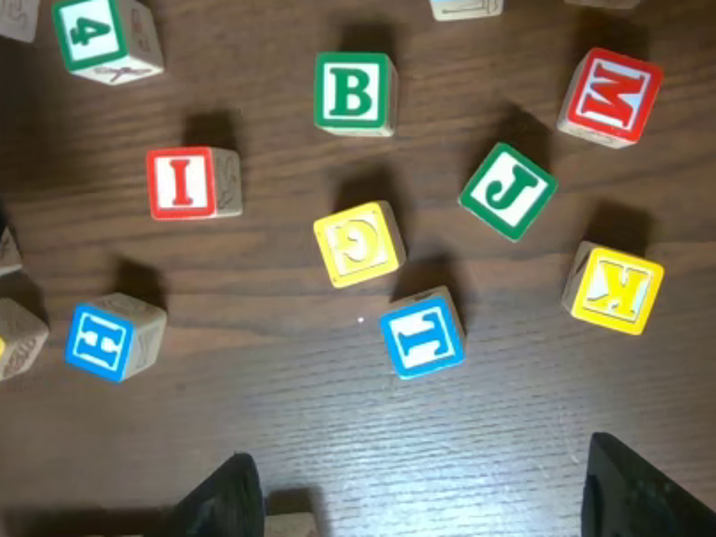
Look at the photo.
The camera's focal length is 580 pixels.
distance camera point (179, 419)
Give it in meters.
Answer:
Depth: 0.307 m.
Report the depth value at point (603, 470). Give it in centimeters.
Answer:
I'd estimate 8.2 cm.
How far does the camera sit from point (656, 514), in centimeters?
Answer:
That's 6.5 cm.
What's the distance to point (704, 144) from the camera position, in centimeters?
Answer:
Around 23.9 cm.
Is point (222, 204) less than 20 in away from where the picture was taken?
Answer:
yep
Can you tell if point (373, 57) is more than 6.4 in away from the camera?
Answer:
yep
